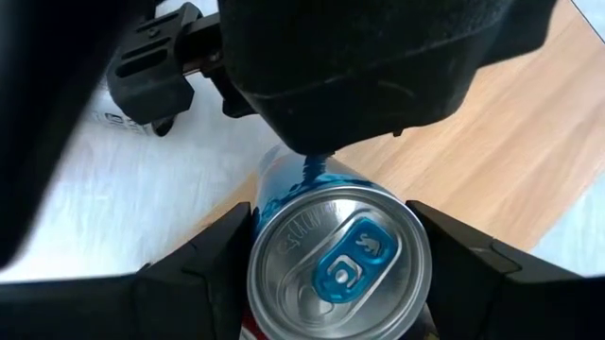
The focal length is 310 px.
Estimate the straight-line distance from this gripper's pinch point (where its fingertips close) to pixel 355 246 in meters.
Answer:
0.03

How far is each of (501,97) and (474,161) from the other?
55 millimetres

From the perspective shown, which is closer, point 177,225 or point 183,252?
point 183,252

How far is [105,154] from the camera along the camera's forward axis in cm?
24.2

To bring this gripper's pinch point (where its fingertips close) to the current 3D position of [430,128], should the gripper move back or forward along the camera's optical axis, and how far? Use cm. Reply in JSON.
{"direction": "forward", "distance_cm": 12.0}

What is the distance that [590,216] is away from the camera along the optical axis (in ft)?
1.00

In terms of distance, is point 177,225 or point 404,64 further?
point 177,225

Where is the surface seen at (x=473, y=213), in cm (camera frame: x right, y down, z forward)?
(13.3, 3.4, 23.5)

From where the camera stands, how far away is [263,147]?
0.26 meters

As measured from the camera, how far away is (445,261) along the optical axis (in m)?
0.08

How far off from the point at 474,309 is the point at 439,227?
0.02 metres

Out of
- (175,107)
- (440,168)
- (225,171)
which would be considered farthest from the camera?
(225,171)

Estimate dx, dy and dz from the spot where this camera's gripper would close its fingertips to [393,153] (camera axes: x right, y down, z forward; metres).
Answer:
(0.057, -0.030, 0.115)

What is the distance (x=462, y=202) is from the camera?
0.23 m

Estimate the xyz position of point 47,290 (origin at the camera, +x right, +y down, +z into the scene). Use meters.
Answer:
(-0.028, 0.013, 0.033)

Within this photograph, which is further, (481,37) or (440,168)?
(440,168)

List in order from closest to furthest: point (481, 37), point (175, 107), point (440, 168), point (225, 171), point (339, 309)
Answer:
1. point (481, 37)
2. point (339, 309)
3. point (175, 107)
4. point (440, 168)
5. point (225, 171)

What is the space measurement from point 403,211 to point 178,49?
0.10 m

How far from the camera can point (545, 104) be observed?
9.61 inches

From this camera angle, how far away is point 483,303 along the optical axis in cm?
6.6

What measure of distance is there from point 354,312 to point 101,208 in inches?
9.20

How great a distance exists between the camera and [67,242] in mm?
239

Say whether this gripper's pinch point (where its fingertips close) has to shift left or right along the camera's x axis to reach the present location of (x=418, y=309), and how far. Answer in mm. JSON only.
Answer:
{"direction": "right", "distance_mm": 23}

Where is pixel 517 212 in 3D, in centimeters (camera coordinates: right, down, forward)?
(17.1, 3.5, 24.1)

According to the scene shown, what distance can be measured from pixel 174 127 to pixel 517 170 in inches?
10.93

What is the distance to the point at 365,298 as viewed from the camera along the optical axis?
0.285 feet

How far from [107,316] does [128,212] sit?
0.24 m
